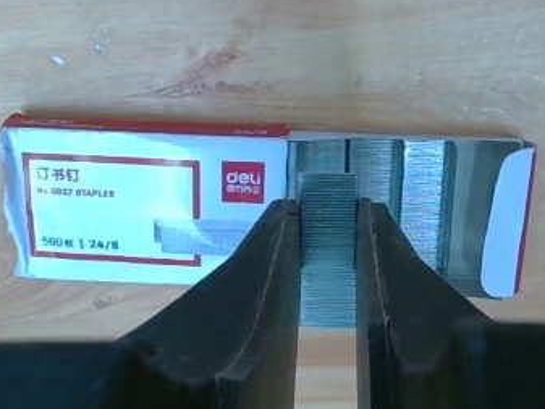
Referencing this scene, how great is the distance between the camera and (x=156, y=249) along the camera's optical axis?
0.172 m

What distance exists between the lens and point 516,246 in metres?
0.168

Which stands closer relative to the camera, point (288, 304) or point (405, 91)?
point (288, 304)

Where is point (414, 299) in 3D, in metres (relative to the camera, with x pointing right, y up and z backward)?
(0.019, -0.012, -0.092)

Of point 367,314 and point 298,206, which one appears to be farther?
point 298,206

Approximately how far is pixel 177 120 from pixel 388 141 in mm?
52

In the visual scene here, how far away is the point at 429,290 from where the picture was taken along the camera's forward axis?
0.096 meters

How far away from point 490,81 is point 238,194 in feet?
0.217

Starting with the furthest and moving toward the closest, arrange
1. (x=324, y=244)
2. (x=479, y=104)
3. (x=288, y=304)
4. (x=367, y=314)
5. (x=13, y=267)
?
(x=13, y=267) > (x=479, y=104) > (x=324, y=244) > (x=288, y=304) > (x=367, y=314)

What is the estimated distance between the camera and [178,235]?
170 millimetres

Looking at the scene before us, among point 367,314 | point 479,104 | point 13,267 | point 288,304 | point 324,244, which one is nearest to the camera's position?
point 367,314

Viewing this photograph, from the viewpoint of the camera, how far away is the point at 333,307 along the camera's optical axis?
144 millimetres

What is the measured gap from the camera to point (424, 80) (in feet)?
0.536

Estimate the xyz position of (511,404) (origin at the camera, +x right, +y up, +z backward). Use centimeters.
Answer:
(1.1, -0.9, -3.2)

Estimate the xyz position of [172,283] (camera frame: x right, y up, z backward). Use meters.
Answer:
(-0.024, -0.019, -0.176)

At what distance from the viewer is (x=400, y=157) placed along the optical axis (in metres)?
0.167

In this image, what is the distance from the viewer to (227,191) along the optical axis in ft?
0.542

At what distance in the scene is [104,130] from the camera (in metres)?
0.166

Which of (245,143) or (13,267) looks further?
(13,267)

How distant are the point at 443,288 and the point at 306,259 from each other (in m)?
0.050
